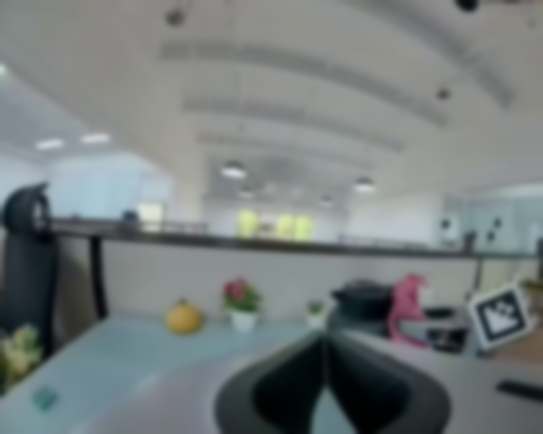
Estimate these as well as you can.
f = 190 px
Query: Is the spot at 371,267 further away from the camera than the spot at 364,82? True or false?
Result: False.
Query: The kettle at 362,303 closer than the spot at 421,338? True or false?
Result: False.
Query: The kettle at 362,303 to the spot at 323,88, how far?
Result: 396 cm
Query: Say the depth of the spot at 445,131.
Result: Looks like 295 cm.
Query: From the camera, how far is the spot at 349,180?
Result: The depth is 588 cm.
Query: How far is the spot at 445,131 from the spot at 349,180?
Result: Looks like 325 cm.
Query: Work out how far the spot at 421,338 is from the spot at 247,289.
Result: Roughly 45 cm in a straight line.
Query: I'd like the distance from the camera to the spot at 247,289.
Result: Its depth is about 53 cm.
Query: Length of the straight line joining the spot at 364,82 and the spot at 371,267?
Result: ~358 cm
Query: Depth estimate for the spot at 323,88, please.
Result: I'd say 319 cm.
